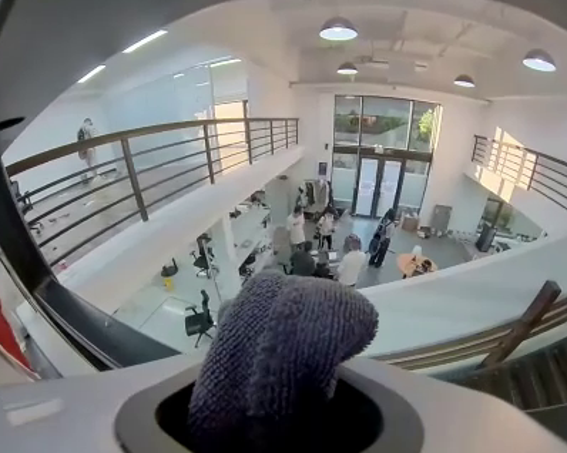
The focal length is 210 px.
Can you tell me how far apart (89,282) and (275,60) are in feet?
18.235

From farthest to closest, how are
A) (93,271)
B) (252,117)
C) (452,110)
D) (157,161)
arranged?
(452,110)
(252,117)
(157,161)
(93,271)

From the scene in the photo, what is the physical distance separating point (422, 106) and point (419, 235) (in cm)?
417.6

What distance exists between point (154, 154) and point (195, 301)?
392.7 centimetres

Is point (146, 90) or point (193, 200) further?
point (146, 90)

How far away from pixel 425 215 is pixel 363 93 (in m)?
4.541

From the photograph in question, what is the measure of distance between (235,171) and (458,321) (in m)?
3.656

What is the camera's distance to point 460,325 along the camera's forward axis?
159.5 centimetres

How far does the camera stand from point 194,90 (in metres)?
4.417

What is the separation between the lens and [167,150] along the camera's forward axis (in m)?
2.140

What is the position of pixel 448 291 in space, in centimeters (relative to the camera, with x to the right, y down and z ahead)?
(138.9, 51.4, 152.4)

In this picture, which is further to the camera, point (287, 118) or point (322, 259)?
point (287, 118)

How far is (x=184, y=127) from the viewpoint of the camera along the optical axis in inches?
87.84

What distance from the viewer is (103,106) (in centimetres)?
514.9

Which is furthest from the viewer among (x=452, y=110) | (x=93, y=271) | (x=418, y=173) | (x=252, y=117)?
(x=418, y=173)

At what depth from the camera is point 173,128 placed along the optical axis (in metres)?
2.080

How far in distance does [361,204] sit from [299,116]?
372.6 centimetres

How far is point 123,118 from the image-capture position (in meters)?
5.180

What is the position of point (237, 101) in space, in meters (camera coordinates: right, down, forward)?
(-1.018, -2.832, 4.541)

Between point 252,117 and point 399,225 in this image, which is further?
point 399,225

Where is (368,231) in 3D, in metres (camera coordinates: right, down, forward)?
(2.865, 0.138, 7.085)

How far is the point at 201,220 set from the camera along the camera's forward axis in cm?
246.8

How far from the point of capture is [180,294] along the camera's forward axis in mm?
5026
